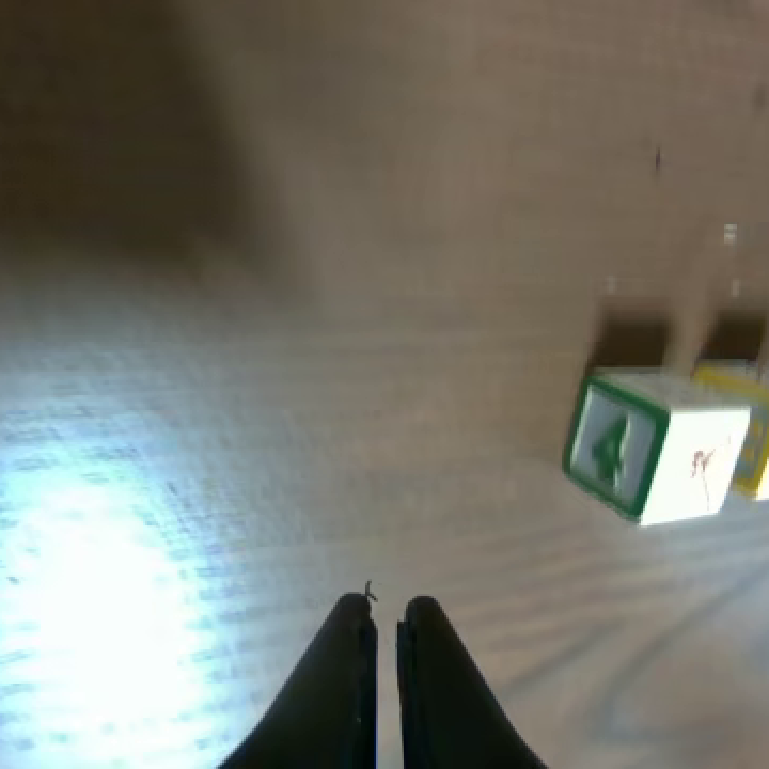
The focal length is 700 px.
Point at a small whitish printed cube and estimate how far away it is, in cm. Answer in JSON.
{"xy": [661, 430], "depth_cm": 16.1}
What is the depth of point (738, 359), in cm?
21.4
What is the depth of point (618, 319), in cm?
18.1
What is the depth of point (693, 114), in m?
0.170
